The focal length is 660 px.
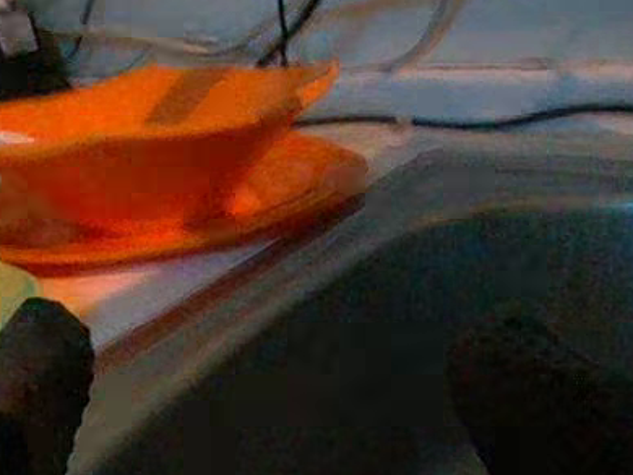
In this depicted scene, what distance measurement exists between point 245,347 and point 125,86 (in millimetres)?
241

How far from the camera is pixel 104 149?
0.820ft

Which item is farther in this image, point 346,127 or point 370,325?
point 346,127

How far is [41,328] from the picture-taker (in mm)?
84

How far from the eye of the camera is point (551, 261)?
334 millimetres

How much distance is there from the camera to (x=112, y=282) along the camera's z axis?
0.270m

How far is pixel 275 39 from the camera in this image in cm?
49.0

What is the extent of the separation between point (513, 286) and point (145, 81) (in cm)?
25.1

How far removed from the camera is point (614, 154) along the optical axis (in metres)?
0.369

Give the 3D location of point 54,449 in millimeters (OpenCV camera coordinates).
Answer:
(-33, 27, 76)

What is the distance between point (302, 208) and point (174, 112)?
5.49 inches

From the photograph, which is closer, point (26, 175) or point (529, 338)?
point (529, 338)

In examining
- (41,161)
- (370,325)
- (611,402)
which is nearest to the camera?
(611,402)

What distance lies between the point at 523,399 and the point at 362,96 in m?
0.410

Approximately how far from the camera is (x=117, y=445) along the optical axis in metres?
0.178

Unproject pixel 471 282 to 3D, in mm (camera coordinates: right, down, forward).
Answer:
(75, 23, 328)

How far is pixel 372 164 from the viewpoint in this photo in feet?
1.308

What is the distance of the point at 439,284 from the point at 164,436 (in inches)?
6.62

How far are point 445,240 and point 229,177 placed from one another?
0.108 m

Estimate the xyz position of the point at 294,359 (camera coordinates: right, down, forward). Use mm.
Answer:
(-9, 48, 254)

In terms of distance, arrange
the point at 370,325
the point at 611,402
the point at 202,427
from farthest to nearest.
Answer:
1. the point at 370,325
2. the point at 202,427
3. the point at 611,402

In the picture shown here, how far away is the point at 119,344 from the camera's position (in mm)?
221

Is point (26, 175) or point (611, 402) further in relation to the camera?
point (26, 175)
